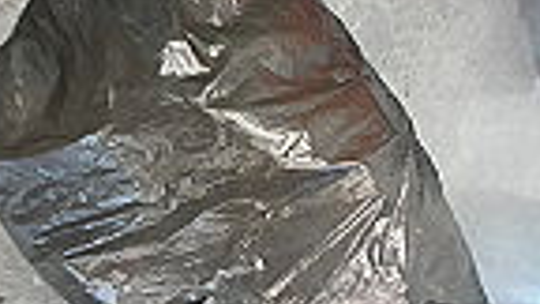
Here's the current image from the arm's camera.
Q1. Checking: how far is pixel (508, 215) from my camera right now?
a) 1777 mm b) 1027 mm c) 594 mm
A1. b

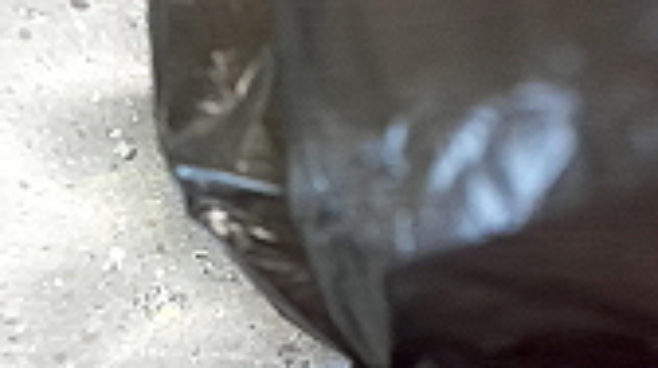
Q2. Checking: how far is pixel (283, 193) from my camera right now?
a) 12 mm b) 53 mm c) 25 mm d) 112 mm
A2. d

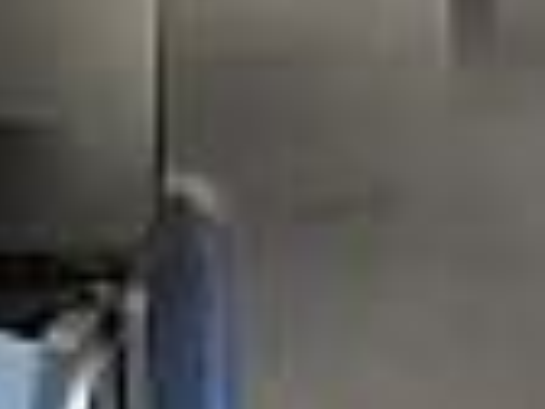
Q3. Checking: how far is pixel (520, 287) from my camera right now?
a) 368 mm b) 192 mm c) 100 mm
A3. a

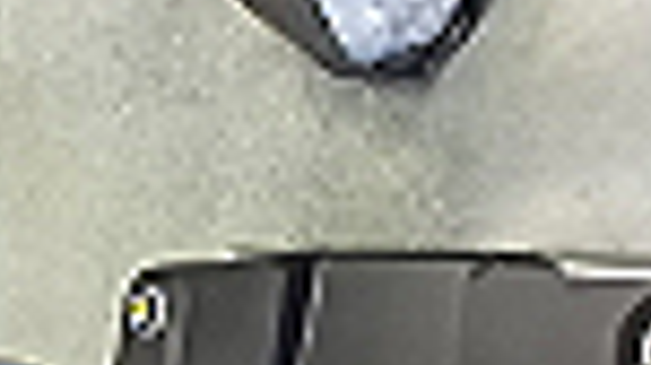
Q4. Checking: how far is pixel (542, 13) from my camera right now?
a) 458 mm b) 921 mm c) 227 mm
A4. b

